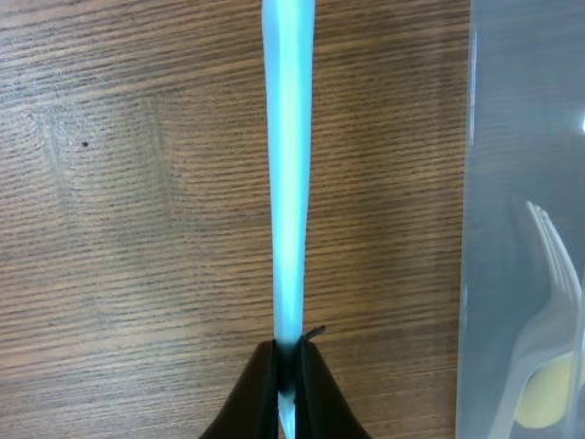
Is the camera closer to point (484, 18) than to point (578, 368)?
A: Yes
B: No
A: Yes

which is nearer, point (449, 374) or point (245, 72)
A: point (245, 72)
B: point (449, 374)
A: point (245, 72)

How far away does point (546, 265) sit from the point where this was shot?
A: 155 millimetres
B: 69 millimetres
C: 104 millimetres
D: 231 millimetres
A: 155 millimetres

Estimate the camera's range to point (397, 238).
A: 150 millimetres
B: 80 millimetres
A: 150 millimetres

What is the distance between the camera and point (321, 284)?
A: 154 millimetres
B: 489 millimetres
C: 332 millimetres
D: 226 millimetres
A: 154 millimetres

